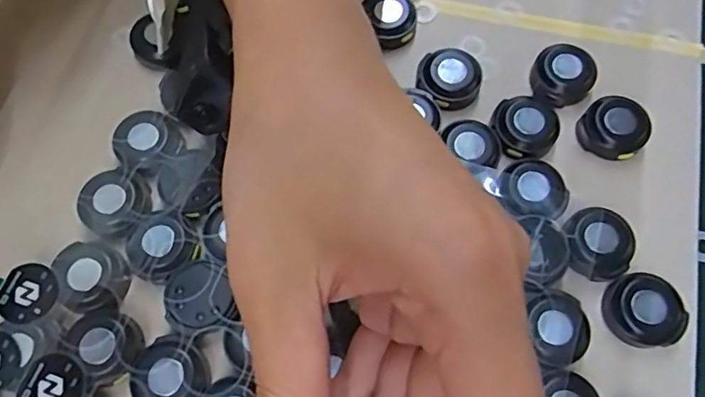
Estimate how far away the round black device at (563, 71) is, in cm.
27.4
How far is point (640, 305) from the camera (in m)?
0.228
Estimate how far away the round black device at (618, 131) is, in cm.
26.4
